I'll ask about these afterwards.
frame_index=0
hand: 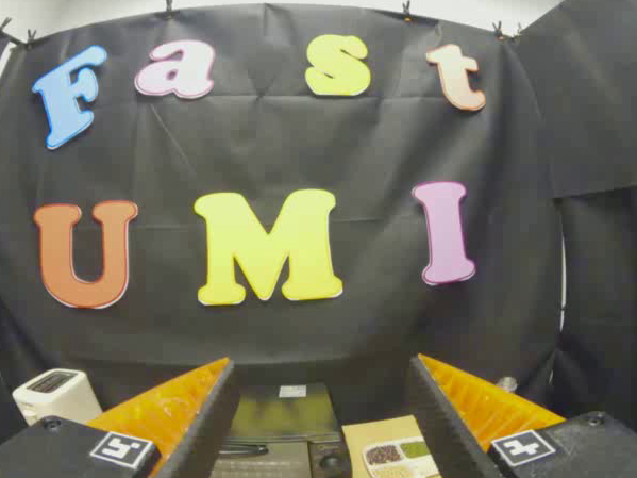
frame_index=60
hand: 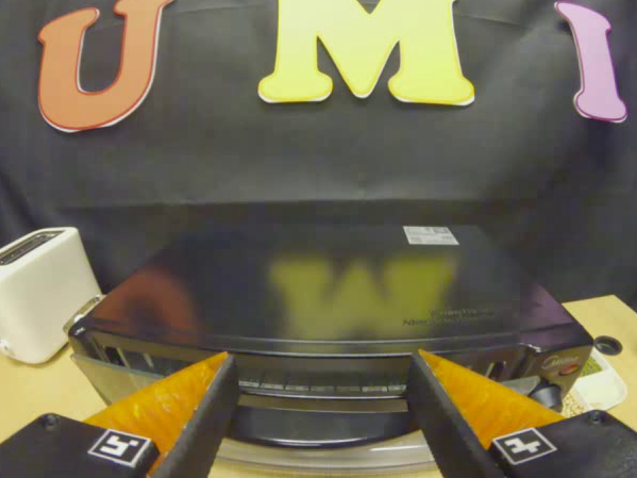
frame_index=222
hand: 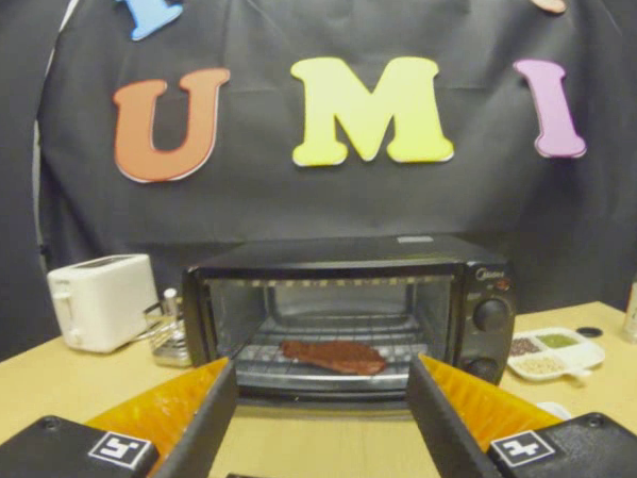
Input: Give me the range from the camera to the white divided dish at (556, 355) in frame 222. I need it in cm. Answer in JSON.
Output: {"value_cm": 38.0}
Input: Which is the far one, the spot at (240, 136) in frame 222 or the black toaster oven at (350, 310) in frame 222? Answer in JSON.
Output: {"value": "spot at (240, 136) in frame 222"}
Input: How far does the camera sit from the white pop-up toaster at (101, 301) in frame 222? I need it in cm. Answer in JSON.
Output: {"value_cm": 47.7}
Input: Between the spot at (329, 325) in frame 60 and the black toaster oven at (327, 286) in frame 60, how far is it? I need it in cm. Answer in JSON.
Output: {"value_cm": 4.5}
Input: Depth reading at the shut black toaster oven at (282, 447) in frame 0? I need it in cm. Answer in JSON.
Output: {"value_cm": 40.4}
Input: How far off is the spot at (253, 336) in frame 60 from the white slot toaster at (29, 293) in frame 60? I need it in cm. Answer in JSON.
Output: {"value_cm": 37.9}
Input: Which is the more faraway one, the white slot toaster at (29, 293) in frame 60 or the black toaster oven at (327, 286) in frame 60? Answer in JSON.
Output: {"value": "white slot toaster"}
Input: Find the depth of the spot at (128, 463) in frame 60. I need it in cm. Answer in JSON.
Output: {"value_cm": 5.6}
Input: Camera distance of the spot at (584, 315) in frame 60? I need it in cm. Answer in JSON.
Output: {"value_cm": 44.2}
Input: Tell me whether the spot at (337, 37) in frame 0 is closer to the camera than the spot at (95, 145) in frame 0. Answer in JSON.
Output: {"value": false}
